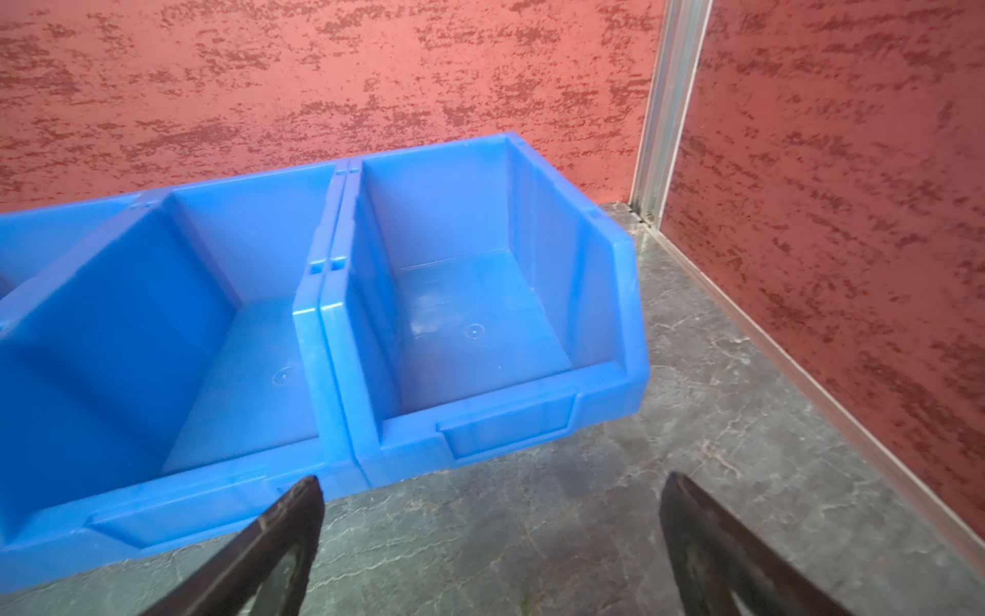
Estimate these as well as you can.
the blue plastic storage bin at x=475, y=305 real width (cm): 15.0
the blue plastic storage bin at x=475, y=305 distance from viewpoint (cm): 31.8
